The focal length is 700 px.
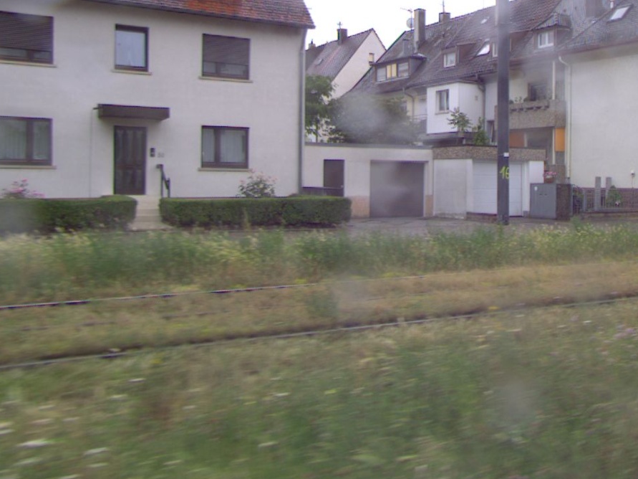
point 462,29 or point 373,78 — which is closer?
point 462,29

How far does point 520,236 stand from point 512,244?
1.39 ft

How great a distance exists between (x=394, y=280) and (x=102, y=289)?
3.87 m

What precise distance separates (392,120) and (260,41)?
8991 millimetres

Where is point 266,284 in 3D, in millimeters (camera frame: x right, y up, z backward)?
(-699, -584, -9972)

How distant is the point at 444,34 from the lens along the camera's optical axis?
143 feet

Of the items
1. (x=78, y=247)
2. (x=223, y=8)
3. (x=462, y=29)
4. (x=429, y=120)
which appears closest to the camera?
(x=78, y=247)

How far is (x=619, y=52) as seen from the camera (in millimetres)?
26950

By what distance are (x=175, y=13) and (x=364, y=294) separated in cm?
1614

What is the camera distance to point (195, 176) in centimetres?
2273

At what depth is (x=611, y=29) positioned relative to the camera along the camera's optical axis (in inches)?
1065

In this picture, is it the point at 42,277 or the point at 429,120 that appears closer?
the point at 42,277

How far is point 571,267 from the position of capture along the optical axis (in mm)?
11040

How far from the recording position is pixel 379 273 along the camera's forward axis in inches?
423

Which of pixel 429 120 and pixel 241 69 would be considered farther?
pixel 429 120

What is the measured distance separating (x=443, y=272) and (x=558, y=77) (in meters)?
24.3

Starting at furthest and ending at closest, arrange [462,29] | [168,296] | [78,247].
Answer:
[462,29], [78,247], [168,296]

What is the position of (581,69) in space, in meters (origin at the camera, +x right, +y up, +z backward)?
(11.25, 6.95, -28.67)

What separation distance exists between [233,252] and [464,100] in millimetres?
27481

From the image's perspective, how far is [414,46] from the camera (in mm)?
45186

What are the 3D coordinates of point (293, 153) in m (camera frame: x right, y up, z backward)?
(-0.80, 2.78, -23.96)

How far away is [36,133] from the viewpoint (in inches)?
839

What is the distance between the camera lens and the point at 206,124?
22.9 m
